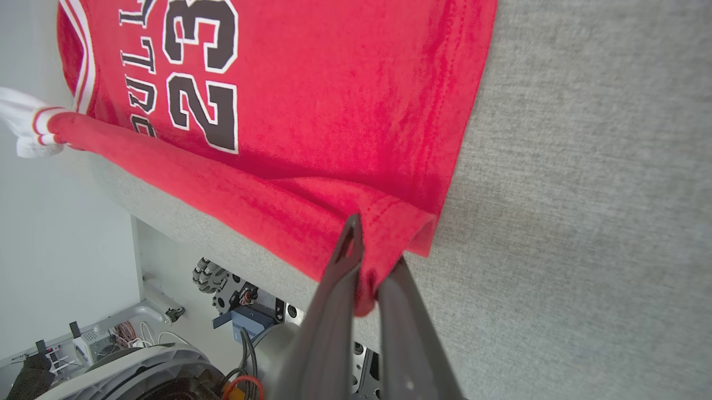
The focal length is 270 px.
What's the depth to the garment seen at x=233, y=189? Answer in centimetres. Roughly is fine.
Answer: Close to 16 cm.
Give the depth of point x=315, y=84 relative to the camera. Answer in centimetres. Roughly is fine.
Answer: I'd estimate 14 cm.
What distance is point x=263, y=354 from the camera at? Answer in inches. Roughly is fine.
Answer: It's roughly 16 in from the lens.
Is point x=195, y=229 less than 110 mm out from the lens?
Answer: no
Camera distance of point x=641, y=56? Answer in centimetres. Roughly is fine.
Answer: About 8 cm from the camera.
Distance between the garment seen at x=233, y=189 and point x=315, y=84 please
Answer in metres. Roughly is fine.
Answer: Best guess: 0.08 m.
